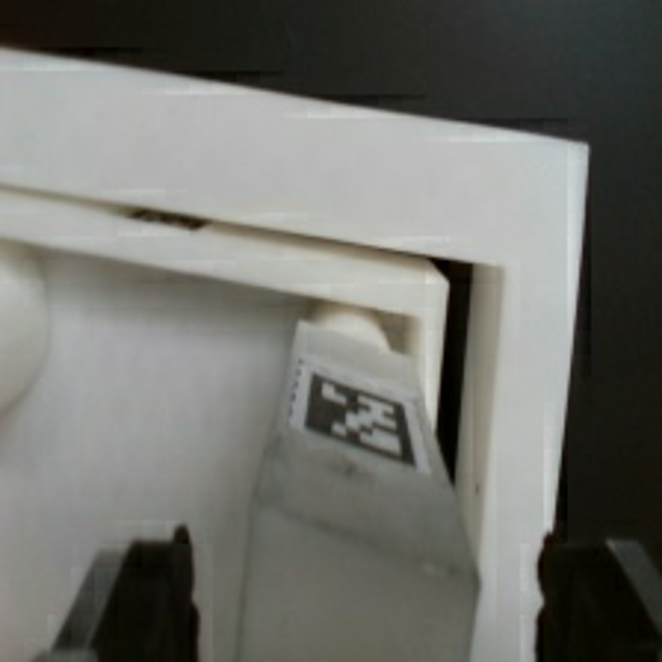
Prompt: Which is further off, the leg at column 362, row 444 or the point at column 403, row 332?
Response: point at column 403, row 332

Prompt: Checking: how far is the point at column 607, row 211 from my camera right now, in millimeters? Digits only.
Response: 151

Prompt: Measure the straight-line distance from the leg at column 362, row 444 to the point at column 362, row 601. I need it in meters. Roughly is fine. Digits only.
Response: 0.02

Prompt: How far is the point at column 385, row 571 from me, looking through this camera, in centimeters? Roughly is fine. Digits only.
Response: 6

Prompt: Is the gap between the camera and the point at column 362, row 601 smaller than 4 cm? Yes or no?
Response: No

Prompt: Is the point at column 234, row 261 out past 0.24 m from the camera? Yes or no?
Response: No

